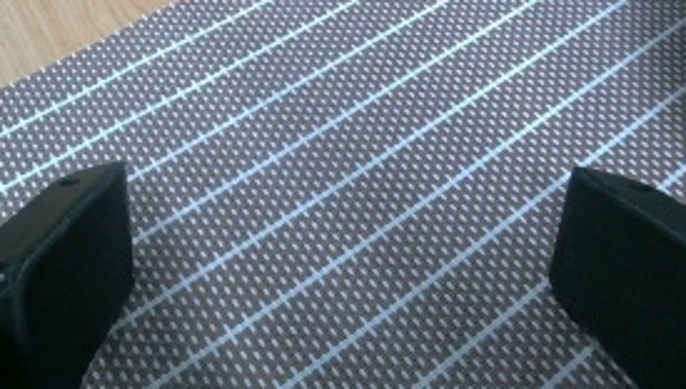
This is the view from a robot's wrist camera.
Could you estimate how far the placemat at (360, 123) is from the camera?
0.118 m

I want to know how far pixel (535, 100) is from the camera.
0.124 m

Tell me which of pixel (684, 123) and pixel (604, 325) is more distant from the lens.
pixel (684, 123)

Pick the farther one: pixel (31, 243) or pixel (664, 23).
pixel (664, 23)

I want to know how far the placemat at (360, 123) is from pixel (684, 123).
0.070 m

